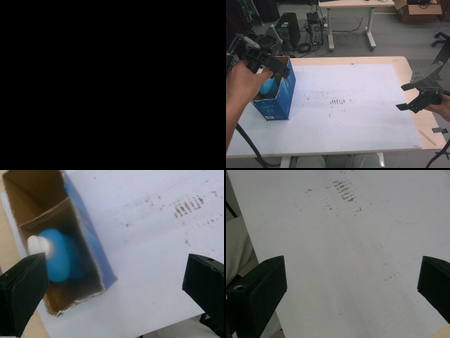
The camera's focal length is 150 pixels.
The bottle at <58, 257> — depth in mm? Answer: about 211 millimeters
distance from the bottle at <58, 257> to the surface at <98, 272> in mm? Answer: about 61 millimeters
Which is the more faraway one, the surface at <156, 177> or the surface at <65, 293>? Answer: the surface at <156, 177>
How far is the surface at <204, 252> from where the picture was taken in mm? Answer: about 364 millimeters
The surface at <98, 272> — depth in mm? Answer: about 213 millimeters
